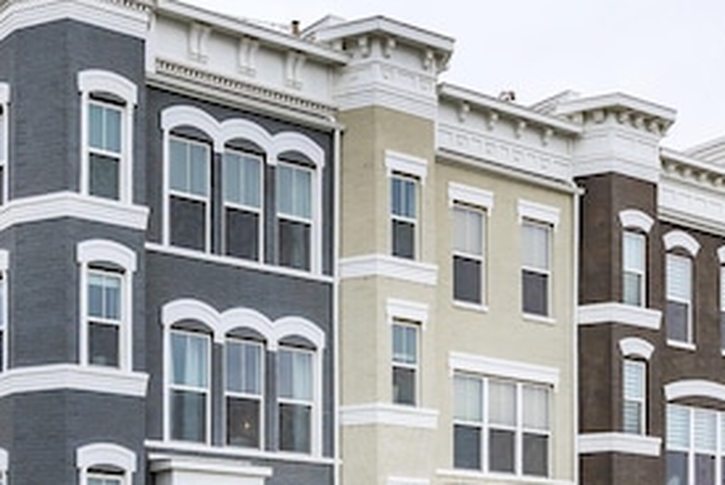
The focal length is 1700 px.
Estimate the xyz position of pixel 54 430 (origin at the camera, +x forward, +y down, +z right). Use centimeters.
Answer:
(2583, 290, -475)

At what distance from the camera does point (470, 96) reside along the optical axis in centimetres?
3338

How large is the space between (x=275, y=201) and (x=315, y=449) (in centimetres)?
447

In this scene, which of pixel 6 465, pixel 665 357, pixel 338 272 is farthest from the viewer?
pixel 665 357

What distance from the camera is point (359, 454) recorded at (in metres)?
30.4

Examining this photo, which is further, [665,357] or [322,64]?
[665,357]

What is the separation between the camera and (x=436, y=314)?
3247 cm

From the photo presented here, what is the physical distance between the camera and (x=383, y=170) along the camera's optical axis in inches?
1224

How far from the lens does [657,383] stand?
1430 inches

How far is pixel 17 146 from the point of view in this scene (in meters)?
26.9

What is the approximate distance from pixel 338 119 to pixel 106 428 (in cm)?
801

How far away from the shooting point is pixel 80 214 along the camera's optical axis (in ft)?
87.0

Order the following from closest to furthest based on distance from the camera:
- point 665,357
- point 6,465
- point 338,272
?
1. point 6,465
2. point 338,272
3. point 665,357

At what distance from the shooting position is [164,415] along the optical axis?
27.9 metres

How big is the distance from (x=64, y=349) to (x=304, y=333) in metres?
5.57

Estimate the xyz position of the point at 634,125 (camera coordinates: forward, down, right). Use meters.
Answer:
(36.38, -2.42, 5.62)

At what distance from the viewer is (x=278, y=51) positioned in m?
30.6

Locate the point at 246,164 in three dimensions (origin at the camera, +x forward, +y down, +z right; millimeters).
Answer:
(30032, -1372, -2045)

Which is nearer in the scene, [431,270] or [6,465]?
[6,465]

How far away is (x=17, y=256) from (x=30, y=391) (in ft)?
7.19

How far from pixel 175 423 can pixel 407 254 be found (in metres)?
5.93

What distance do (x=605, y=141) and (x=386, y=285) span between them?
727 centimetres

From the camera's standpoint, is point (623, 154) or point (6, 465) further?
point (623, 154)
